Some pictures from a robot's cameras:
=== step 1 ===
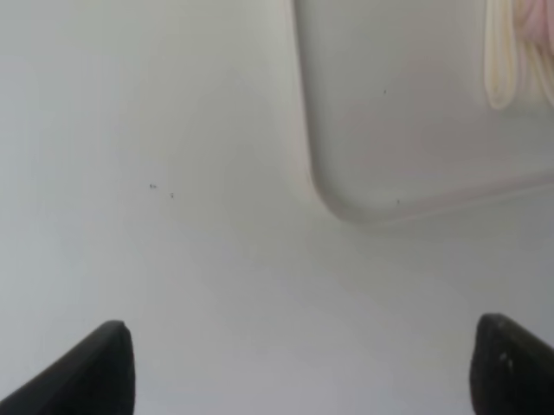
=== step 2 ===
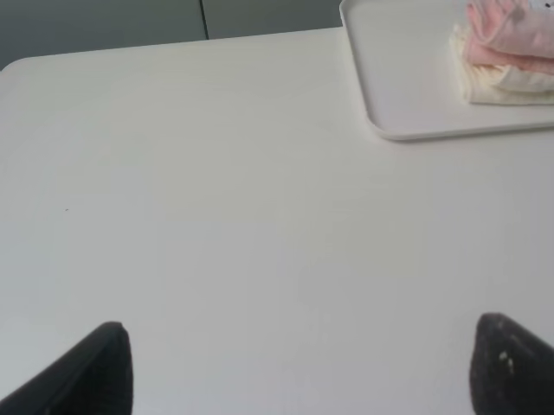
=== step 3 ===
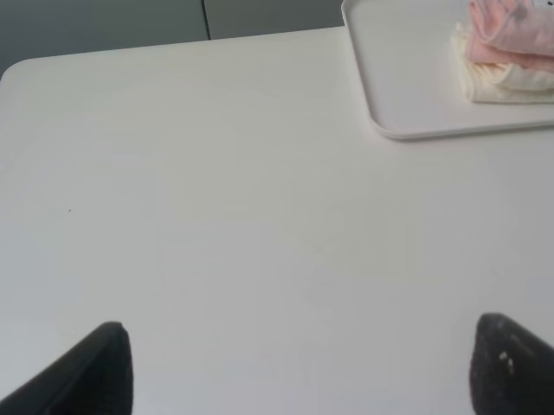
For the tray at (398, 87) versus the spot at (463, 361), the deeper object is the tray at (398, 87).
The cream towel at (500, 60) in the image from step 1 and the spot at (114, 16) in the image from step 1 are 183 millimeters apart.
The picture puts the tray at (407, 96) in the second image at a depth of 570 millimeters.
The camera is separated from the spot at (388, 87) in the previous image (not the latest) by 580 millimeters.
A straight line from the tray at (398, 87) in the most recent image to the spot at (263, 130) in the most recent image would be 159 millimeters long.
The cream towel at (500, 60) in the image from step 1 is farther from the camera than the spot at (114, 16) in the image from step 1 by 57 millimeters.
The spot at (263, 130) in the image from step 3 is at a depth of 545 millimeters.
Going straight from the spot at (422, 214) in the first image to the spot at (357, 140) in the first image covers 55 millimeters.
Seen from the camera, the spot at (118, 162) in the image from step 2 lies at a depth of 522 millimeters.
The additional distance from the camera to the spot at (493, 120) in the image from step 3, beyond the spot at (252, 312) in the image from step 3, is 127 millimeters.
